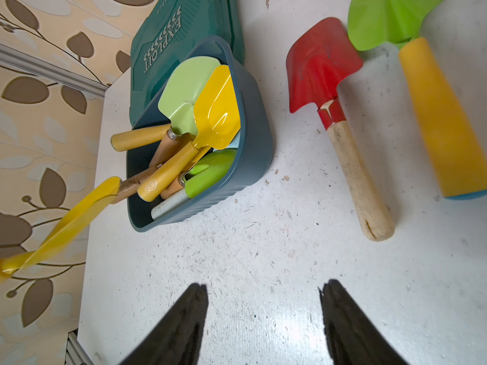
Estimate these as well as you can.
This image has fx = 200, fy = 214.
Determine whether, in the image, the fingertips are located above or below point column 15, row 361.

In the image, the fingertips are above point column 15, row 361.

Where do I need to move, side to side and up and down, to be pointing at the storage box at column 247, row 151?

0.5 in to the left and 1.0 in up should do it.

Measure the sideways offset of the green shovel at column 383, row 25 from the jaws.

3.7 in to the right, roughly.

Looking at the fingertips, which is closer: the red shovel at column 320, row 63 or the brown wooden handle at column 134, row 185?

Closest is the red shovel.

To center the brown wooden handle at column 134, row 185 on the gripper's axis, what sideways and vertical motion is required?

The in-plane displacement from the gripper axis to the brown wooden handle at column 134, row 185 amounts to 6.8 in to the left and 1.8 in down.

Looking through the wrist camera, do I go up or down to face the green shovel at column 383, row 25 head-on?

Up, in its own frame.

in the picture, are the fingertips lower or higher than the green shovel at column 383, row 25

In the picture, the fingertips appear lower than the green shovel at column 383, row 25.

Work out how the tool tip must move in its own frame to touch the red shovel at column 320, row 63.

In the end effector's own frame, reaching the red shovel at column 320, row 63 takes a move of 2.0 in to the right, 3.6 in up and 5.6 in forward.

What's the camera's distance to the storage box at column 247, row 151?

The depth is 7.3 in.

